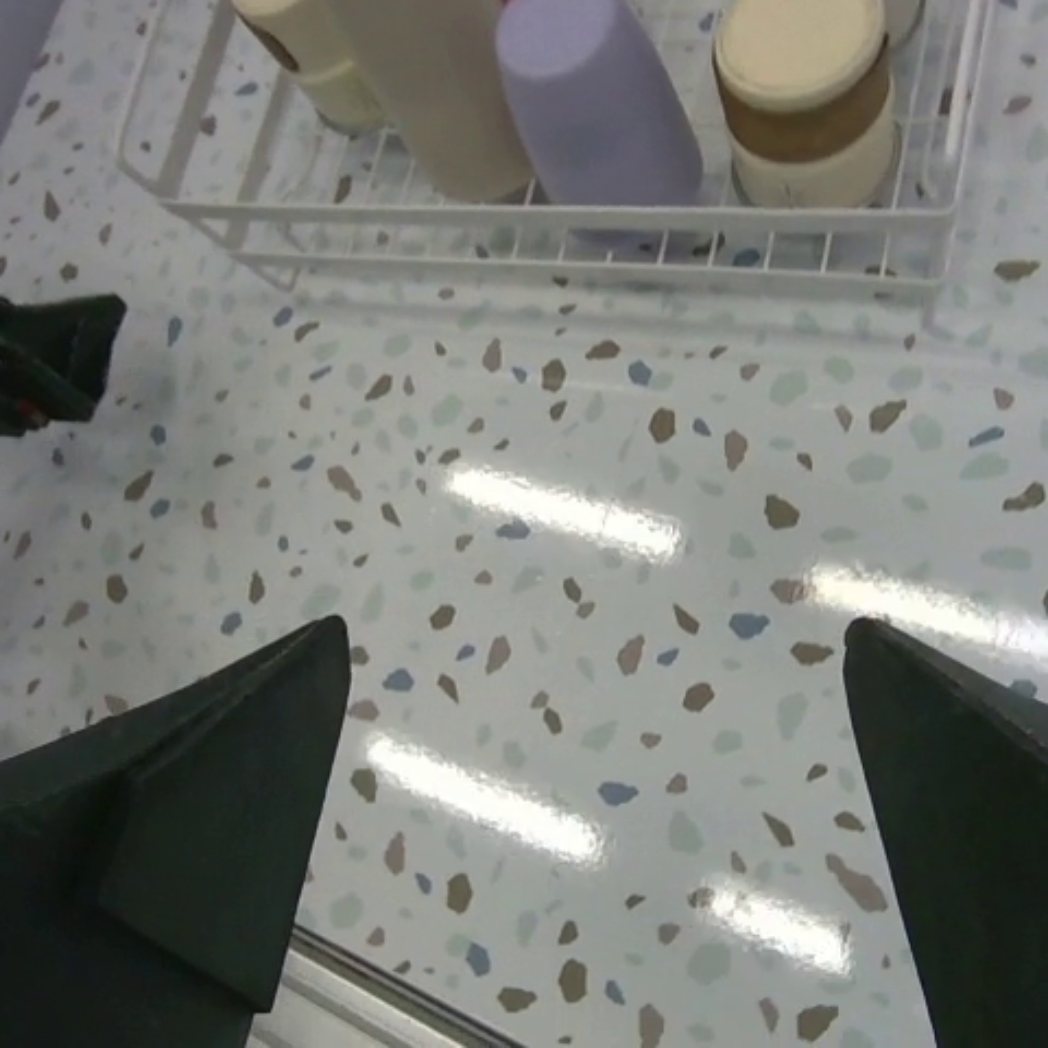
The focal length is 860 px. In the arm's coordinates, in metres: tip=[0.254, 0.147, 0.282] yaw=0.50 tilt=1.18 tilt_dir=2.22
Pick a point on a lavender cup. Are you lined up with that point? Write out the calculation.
Lavender cup: at (592, 97)
Spot straight below the gripper: (793, 727)
Offset right in the picture ≈ -0.046 m
Offset up in the picture ≈ 0.238 m
Picture right, in the arm's axes = (cos(yaw), sin(yaw)) = (cos(0.50), sin(0.50)) = (0.878, 0.479)
Picture up, in the arm's axes = (-sin(yaw), cos(yaw)) = (-0.479, 0.878)
Move = offset right · picture right + offset up · picture up = -0.046 · (0.878, 0.479) + 0.238 · (-0.479, 0.878) = (-0.154, 0.187) m
Target = tip + move = (0.254, 0.147) + (-0.154, 0.187) = (0.100, 0.334) m
Length of the move = √((-0.154)² + 0.187²) = 0.242 m
Lined up (within 0.02 m)? 0.242 ≥ 0.02, so no
